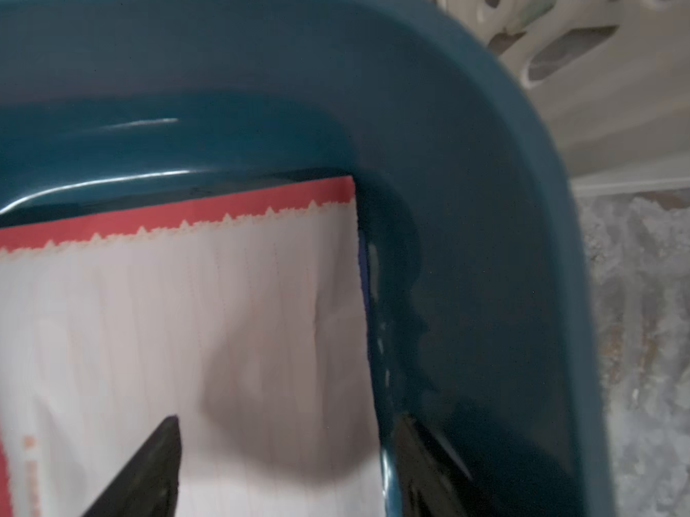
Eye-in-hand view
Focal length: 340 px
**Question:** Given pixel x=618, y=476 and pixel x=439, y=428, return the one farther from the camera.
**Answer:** pixel x=618, y=476

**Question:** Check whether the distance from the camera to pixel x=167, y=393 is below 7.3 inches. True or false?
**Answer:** true

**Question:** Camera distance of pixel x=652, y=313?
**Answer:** 5.6 inches

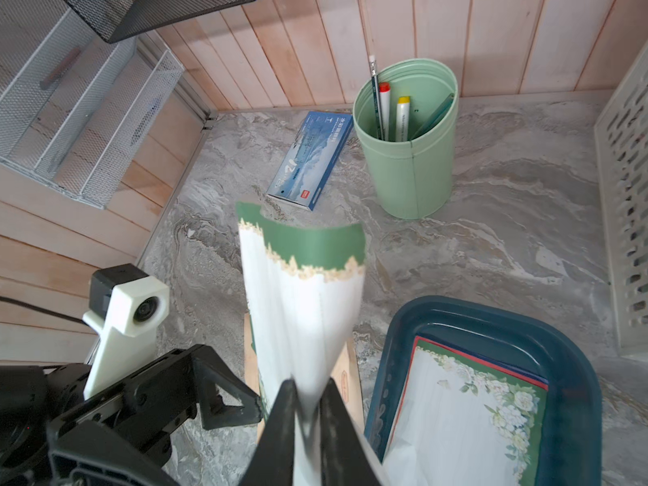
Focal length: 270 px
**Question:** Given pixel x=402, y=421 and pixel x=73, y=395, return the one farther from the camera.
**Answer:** pixel x=402, y=421

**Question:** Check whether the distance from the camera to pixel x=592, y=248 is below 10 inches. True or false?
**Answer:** false

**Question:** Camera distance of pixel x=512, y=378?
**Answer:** 11.8 inches

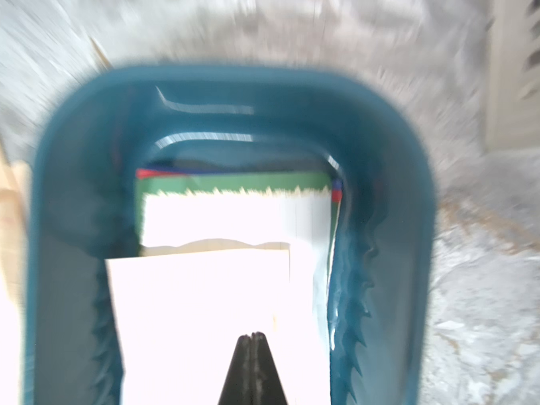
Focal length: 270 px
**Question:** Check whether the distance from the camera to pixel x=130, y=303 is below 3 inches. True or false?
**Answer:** false

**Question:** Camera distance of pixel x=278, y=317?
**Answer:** 6.4 inches

